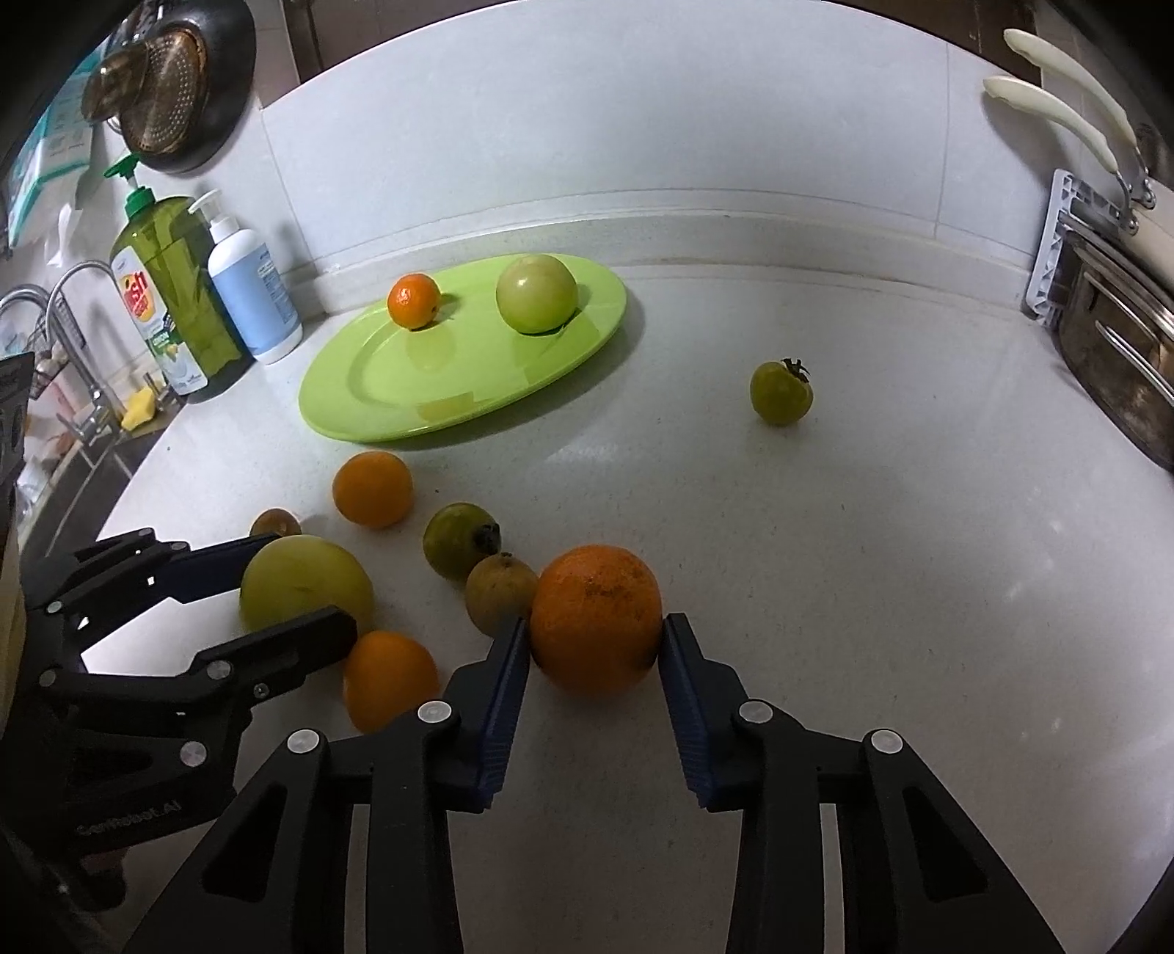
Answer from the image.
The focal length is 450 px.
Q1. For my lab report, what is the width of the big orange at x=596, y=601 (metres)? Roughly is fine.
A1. 0.03 m

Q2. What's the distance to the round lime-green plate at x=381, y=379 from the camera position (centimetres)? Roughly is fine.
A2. 26 cm

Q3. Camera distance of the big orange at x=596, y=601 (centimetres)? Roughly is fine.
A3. 11 cm

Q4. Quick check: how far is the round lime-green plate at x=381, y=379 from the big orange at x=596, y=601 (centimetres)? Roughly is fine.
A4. 23 cm

